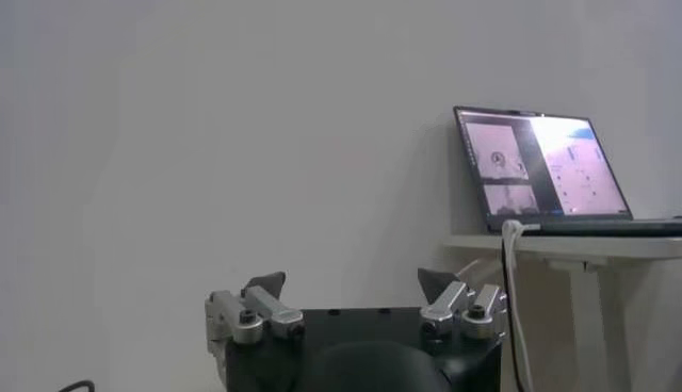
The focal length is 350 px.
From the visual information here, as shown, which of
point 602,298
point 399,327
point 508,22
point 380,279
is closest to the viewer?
point 399,327

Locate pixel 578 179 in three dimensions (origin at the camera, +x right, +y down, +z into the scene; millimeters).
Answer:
(451, -43, 668)

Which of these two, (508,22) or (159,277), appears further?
(508,22)

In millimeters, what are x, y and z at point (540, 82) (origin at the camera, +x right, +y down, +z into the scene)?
(433, -262, 764)

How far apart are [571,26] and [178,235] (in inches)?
37.00

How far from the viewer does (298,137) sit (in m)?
0.599

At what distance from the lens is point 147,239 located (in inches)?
20.40

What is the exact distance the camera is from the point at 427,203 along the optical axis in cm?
66.6

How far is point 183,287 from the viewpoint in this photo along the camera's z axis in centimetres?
53.3

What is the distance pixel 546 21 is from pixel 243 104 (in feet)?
2.278

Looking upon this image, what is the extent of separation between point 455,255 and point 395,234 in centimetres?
13.1

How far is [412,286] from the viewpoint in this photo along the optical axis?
0.648 meters

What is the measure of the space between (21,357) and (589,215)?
3.029ft

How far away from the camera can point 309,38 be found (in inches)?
24.14

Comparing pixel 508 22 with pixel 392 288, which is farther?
pixel 508 22

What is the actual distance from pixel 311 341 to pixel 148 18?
0.595 m

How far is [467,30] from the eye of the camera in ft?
2.338

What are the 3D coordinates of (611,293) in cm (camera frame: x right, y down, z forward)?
(37.8, 12.9, 49.0)

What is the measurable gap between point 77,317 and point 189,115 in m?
0.333

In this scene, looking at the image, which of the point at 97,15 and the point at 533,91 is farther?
the point at 533,91

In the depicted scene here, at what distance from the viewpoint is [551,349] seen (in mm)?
620

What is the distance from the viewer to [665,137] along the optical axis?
0.875 meters

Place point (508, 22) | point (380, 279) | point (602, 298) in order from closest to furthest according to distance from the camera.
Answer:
point (602, 298) < point (380, 279) < point (508, 22)
